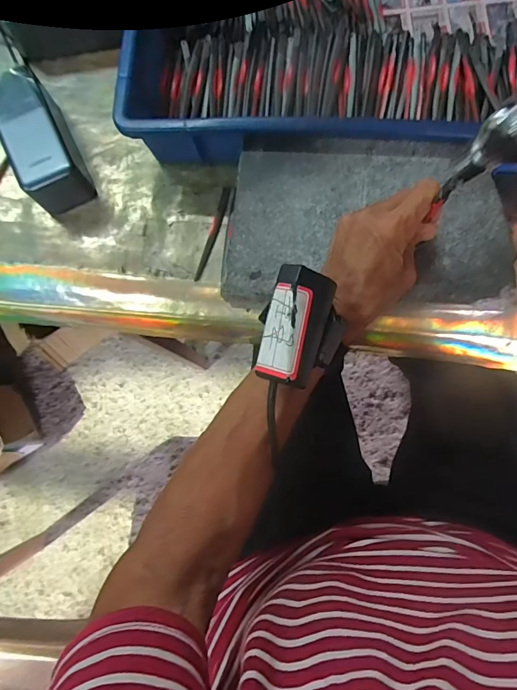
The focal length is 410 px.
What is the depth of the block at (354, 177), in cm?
37.5
